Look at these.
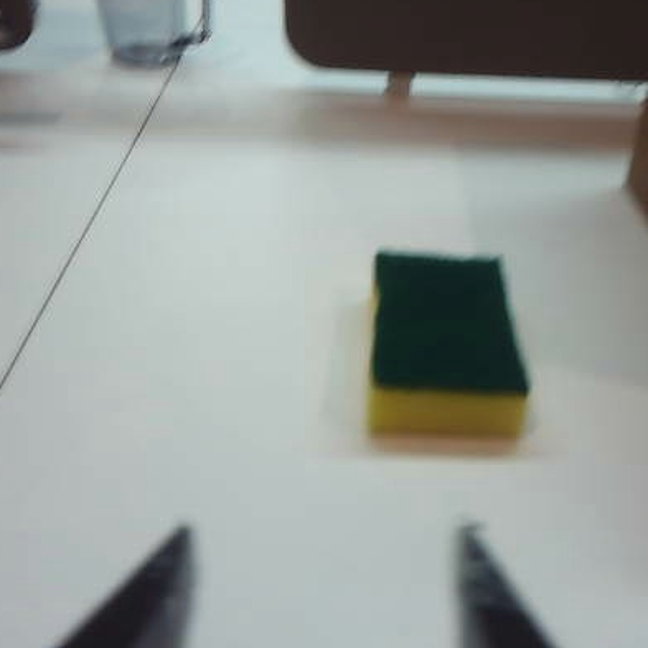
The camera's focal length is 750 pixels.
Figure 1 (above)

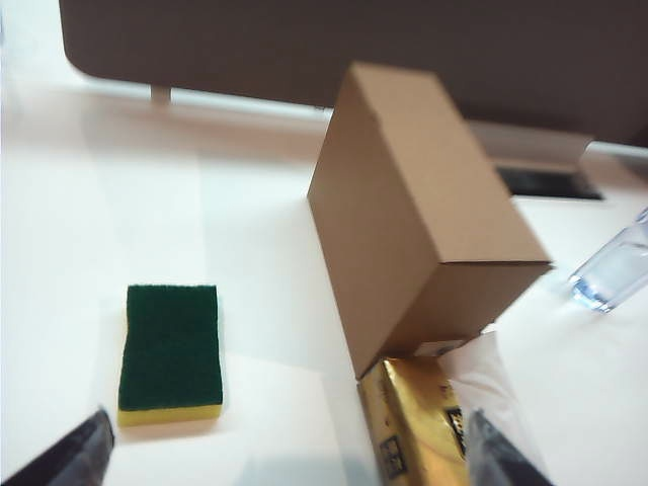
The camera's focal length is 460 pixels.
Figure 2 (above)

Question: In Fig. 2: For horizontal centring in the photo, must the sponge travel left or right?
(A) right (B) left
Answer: A

